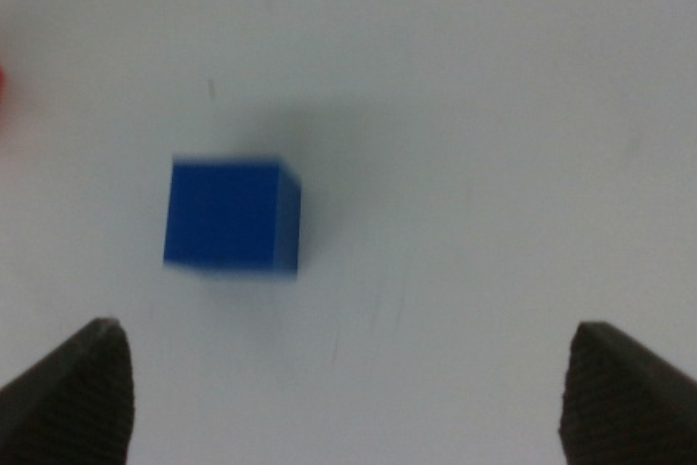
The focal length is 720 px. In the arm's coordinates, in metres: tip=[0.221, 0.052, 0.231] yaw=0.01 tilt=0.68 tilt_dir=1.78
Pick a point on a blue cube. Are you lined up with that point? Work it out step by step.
Blue cube: pixel (229, 217)
Going straight down, the gripper lands at: (400, 401)
Gap right in the picture: about -0.067 m
Gap up in the picture: about 0.075 m
Picture right, in the arm's axes = (cos(yaw), sin(yaw)) = (cos(0.01), sin(0.01)) = (1.000, 0.010)
Picture up, in the arm's axes = (-sin(yaw), cos(yaw)) = (-0.010, 1.000)
Move = gap right * picture right + gap up * picture up = -0.067 * (1.000, 0.010) + 0.075 * (-0.010, 1.000) = (-0.068, 0.074) m
Target = tip + move = (0.221, 0.052) + (-0.068, 0.074) = (0.153, 0.126) m
Distance to move = sqrt((-0.068)^2 + 0.074^2) = 0.100 m
Lined up (within 0.02 m)? 0.100 >= 0.02, so no
